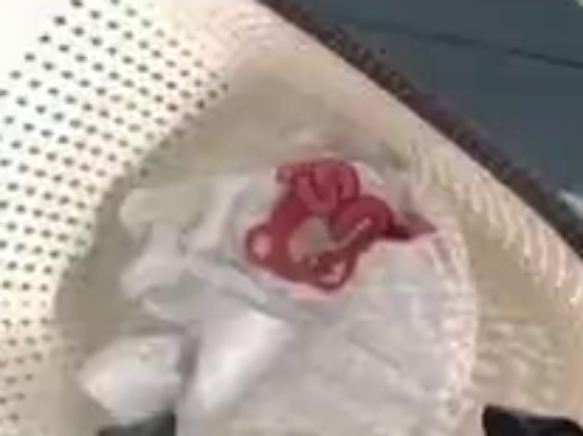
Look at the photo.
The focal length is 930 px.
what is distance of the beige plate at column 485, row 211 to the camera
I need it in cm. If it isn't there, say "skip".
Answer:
skip
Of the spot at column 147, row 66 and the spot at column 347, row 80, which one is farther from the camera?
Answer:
The spot at column 147, row 66
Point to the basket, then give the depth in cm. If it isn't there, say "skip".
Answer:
column 15, row 226, 50.3 centimeters
